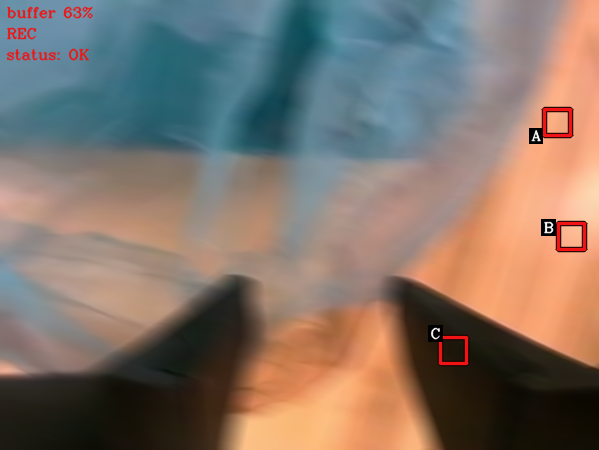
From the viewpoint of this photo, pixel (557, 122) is 43.1 cm away.
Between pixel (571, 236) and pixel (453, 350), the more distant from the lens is pixel (571, 236).
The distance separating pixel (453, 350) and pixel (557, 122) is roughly 44.9 cm.
